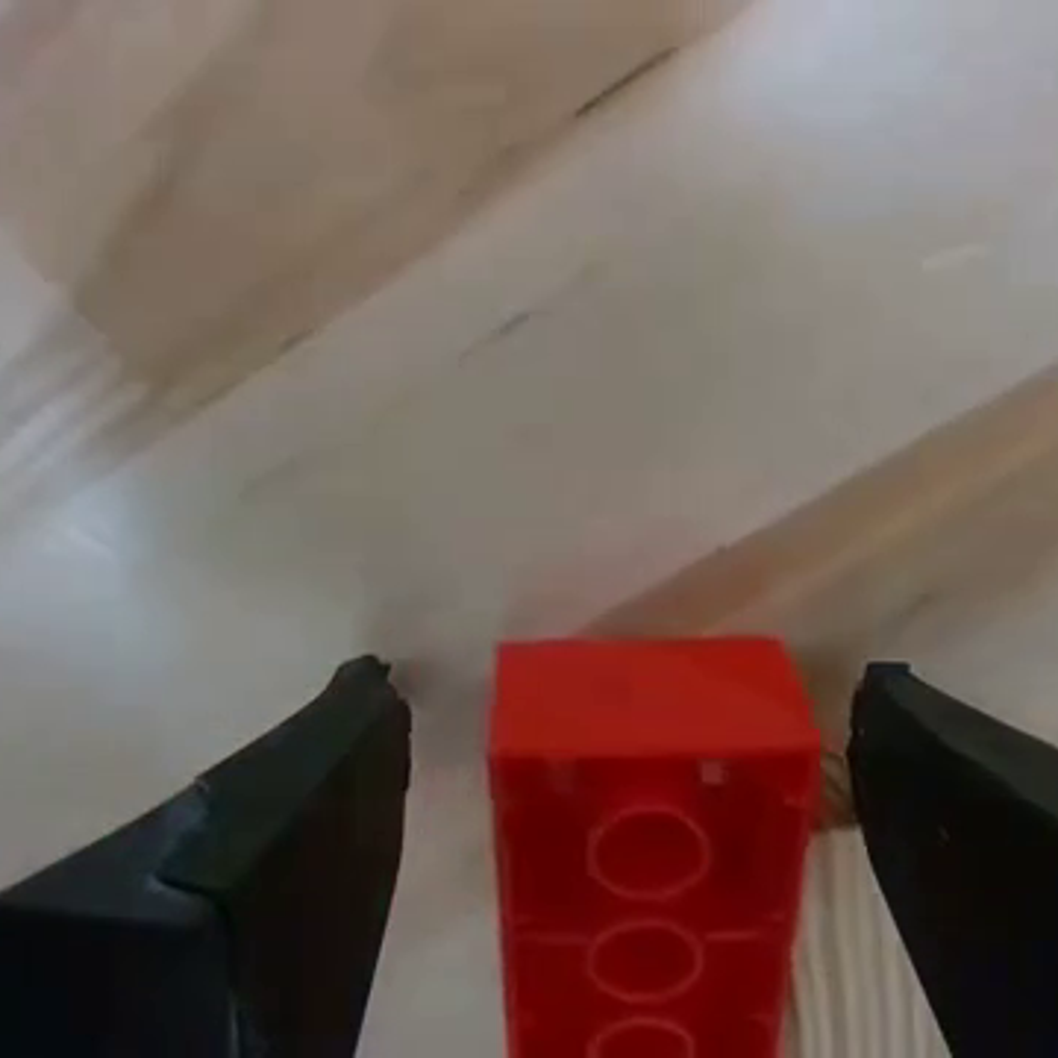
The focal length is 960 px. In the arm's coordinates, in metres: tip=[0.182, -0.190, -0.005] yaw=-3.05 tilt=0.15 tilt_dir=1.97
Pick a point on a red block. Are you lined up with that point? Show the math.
Red block: pixel (648, 839)
Spot straight below the gripper: (634, 704)
Gap right in the picture ≈ -0.001 m
Gap up in the picture ≈ -0.001 m
Picture right, in the arm's axes = (cos(yaw), sin(yaw)) = (cos(-3.05), sin(-3.05)) = (-0.996, -0.091)
Picture up, in the arm's axes = (-sin(yaw), cos(yaw)) = (0.091, -0.996)
Move = gap right * picture right + gap up * picture up = -0.001 * (-0.996, -0.091) + (-0.001) * (0.091, -0.996) = (0.001, 0.001) m
Goal = tip + move = (0.182, -0.190) + (0.001, 0.001) = (0.183, -0.189) m
Length of the move = sqrt(0.001^2 + 0.001^2) = 0.001 m
Lined up (within 0.02 m)? 0.001 < 0.02, so yes
